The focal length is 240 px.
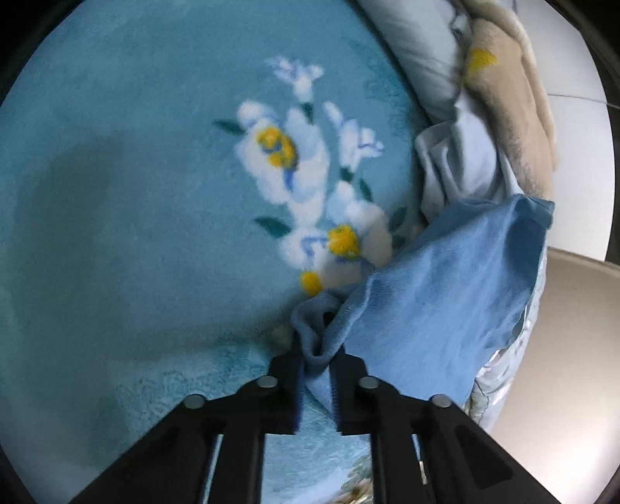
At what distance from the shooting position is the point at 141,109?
2.65 inches

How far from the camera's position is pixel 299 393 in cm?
7.9

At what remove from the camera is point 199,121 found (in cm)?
8.5

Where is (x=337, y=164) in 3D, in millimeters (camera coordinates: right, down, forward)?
(14, -62, 128)

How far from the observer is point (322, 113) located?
0.377 feet

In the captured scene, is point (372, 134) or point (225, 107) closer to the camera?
point (225, 107)

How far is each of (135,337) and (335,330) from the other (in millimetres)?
99

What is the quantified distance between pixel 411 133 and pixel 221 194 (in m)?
0.151

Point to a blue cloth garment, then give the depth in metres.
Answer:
(445, 306), 0.153 metres

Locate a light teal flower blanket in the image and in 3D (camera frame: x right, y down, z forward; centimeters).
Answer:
(136, 193), at (-7.7, -3.4, 7.9)

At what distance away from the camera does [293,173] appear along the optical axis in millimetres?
116

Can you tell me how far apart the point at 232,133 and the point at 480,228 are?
0.158m

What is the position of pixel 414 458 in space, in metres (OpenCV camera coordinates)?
(0.026, 0.048, 0.044)

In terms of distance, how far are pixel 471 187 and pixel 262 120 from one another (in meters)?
0.158

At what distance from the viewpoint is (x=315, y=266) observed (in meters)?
0.136

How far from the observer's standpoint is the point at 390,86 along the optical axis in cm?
13.4

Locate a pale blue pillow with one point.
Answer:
[419,49]

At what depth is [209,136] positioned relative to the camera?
3.52 inches

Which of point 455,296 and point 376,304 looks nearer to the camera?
point 376,304

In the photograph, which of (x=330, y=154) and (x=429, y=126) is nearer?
(x=330, y=154)
